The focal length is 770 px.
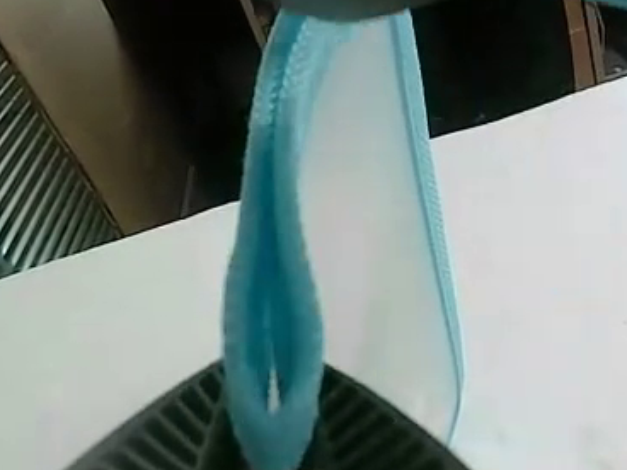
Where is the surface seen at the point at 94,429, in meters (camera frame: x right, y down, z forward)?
(-0.112, 0.099, 0.396)

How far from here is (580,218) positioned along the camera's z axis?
1.325ft

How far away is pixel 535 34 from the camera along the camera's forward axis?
4.172 ft

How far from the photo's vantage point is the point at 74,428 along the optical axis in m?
0.403

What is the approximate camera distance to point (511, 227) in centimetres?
41.7

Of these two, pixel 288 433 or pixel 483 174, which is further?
pixel 483 174

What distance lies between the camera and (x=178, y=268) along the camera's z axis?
0.494 meters

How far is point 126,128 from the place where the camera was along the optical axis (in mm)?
1667

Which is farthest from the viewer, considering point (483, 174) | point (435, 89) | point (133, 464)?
point (435, 89)

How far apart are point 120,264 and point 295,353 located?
424 mm

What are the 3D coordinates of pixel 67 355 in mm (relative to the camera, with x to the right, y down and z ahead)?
(-146, 71, 459)

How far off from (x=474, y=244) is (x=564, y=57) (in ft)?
3.199

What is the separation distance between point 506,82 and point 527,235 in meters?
0.992

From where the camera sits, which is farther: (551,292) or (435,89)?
(435,89)

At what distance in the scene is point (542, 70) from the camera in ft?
4.276

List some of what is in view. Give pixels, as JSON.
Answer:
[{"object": "light blue pouch", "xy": [360, 225]}]

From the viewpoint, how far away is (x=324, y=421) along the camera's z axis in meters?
0.116

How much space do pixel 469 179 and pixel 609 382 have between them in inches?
6.99
